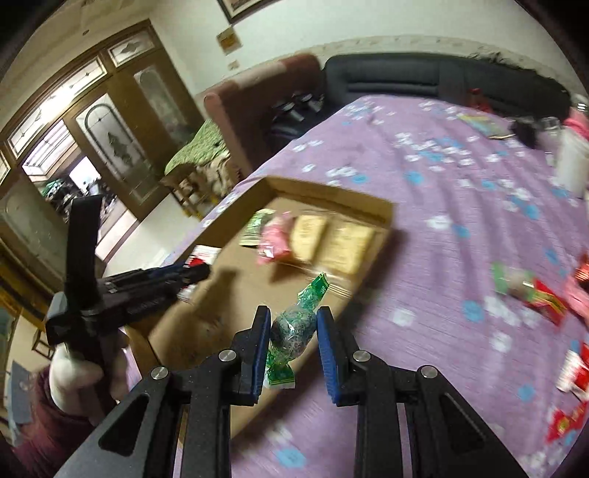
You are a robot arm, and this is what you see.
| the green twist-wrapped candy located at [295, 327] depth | 109 millimeters. |
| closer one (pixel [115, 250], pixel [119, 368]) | Pixel [119, 368]. |
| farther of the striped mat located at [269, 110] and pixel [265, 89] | Striped mat not visible. |
